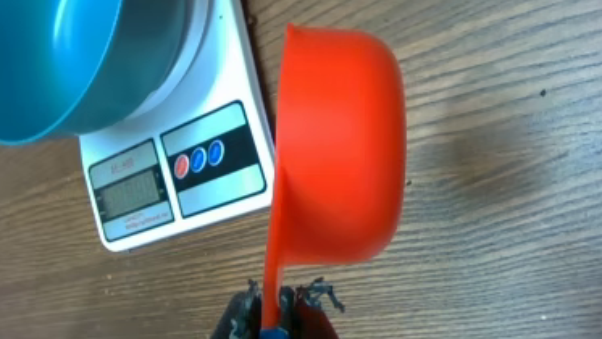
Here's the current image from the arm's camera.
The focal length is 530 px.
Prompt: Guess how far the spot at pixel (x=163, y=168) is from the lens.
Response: 0.332 m

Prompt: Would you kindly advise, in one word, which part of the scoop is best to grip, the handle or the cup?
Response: Handle

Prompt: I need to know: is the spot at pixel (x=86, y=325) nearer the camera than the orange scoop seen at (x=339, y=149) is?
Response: nope

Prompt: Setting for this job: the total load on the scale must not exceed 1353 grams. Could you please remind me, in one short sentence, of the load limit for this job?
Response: The load limit is 1353 grams.

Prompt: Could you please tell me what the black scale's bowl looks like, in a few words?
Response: The scale is white; its bowl is blue-green.

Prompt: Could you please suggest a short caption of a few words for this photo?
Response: Scoop beside a kitchen scale

